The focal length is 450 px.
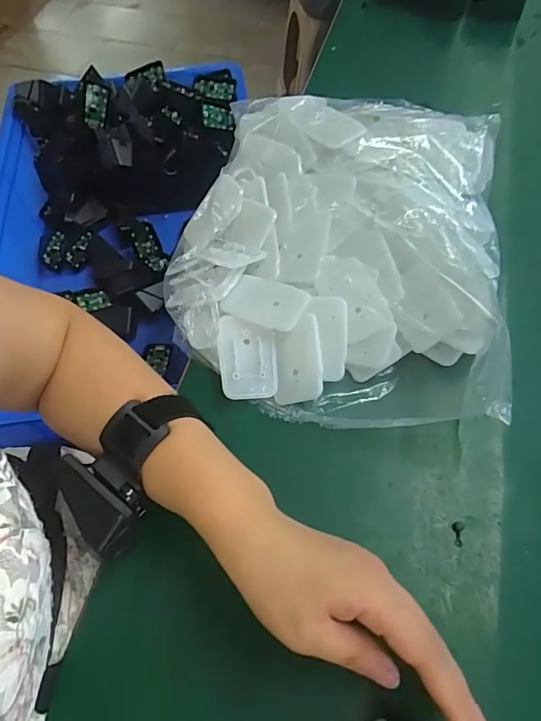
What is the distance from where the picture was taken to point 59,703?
0.26m

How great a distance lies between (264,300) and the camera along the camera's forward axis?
14.50 inches

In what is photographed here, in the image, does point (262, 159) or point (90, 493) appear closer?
point (90, 493)

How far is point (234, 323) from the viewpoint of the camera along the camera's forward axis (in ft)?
1.20

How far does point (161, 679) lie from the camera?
273mm

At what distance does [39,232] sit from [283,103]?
480 mm

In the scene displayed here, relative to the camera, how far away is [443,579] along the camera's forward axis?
285mm

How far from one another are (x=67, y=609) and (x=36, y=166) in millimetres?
724

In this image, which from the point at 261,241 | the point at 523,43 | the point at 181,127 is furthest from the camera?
the point at 181,127

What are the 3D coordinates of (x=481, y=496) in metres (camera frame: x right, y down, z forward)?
(0.144, 0.093, 0.311)

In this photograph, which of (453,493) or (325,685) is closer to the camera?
(325,685)

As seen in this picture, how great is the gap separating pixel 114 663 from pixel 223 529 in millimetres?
125

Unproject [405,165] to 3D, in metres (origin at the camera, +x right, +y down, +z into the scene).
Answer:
(0.117, -0.170, 0.395)

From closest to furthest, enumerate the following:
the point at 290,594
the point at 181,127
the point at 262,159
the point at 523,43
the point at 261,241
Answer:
the point at 290,594 → the point at 261,241 → the point at 262,159 → the point at 523,43 → the point at 181,127

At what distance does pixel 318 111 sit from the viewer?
0.42 metres

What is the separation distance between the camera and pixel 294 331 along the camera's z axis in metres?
0.35

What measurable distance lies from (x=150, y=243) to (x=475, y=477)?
0.59 meters

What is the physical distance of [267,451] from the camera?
0.33 metres

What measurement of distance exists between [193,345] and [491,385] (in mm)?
222

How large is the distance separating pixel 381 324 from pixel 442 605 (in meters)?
0.19

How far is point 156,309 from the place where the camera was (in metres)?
0.66

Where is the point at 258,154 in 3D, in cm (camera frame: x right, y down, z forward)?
(-1.1, -19.5, 43.1)

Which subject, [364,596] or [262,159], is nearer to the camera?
[364,596]
